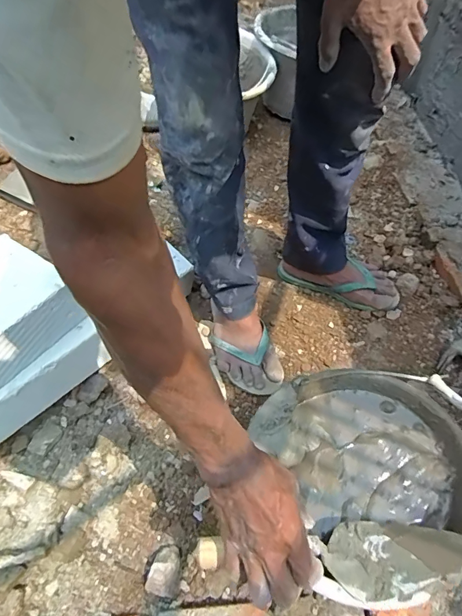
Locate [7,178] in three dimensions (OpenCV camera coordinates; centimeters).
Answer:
(-62.6, -36.4, 112.7)

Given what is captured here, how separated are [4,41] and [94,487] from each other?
0.696m

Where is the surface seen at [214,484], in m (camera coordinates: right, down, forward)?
(-0.016, 0.168, 0.385)

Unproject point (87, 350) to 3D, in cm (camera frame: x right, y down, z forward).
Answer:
(-26.2, 7.8, 73.7)

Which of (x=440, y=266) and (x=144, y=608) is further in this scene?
(x=440, y=266)

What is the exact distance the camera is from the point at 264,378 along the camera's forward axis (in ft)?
2.612

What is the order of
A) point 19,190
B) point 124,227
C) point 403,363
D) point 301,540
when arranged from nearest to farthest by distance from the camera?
point 124,227 → point 301,540 → point 403,363 → point 19,190

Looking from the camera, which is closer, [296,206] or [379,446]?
[379,446]

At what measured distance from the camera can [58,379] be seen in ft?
2.361

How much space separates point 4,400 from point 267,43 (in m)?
1.065

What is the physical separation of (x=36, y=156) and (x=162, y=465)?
639 millimetres

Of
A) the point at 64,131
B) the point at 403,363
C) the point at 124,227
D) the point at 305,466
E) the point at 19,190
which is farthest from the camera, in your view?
the point at 19,190

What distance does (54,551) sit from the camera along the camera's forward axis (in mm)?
631

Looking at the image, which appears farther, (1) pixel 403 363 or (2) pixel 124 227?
(1) pixel 403 363

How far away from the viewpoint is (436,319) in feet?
2.878

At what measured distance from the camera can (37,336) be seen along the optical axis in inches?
26.31

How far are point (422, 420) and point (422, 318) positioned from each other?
35.5 centimetres

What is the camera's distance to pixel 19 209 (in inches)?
43.00

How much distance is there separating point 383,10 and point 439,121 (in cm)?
78.3

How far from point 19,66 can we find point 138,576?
28.08 inches

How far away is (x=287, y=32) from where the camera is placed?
1237 millimetres

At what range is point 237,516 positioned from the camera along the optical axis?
38.9 cm

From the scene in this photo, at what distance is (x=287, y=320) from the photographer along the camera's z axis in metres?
0.896
